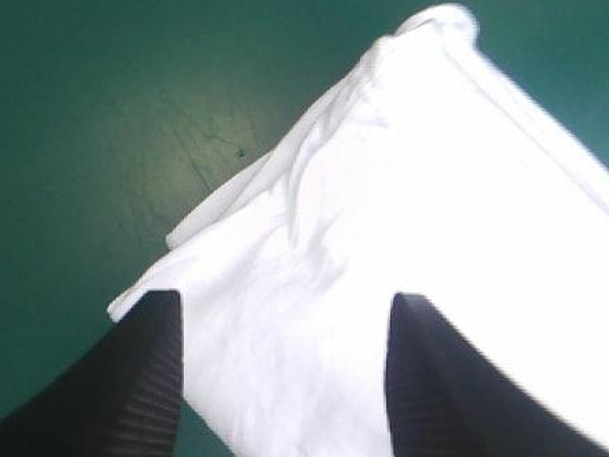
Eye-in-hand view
Relative to the camera, the spot at pixel (283, 414) sits at a depth of 28 cm.
Relative to the camera, the spot at pixel (504, 266) sits at a depth of 26 cm.
Relative to the camera, the spot at pixel (458, 15) sits at a depth of 28 cm.
Relative to the camera, the spot at pixel (260, 137) sits at a depth of 30 cm.
Relative to the camera, the spot at pixel (418, 373) sits at a depth of 10 cm.
Relative to the camera, the spot at pixel (208, 280) sits at a depth of 29 cm.
